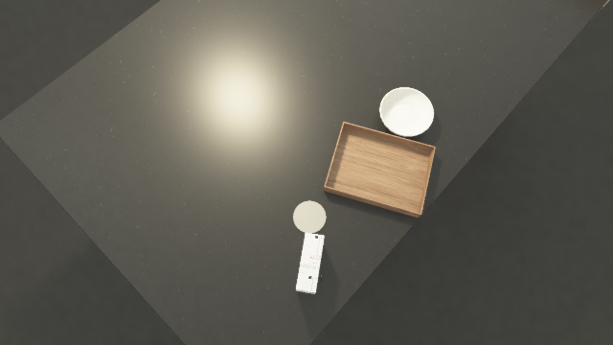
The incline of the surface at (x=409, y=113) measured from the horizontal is 1°.
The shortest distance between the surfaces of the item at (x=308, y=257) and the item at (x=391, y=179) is 14.4 centimetres.
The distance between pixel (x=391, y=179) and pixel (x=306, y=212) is 26.7 centimetres.
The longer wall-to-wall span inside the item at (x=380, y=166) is 27.4 centimetres.
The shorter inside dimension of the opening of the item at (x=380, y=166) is 20.5 centimetres.
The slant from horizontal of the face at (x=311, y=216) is 0°.
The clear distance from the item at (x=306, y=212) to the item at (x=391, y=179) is 4.2 centimetres.
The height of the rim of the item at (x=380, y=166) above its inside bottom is 3.6 centimetres.
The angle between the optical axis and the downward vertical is 19°.
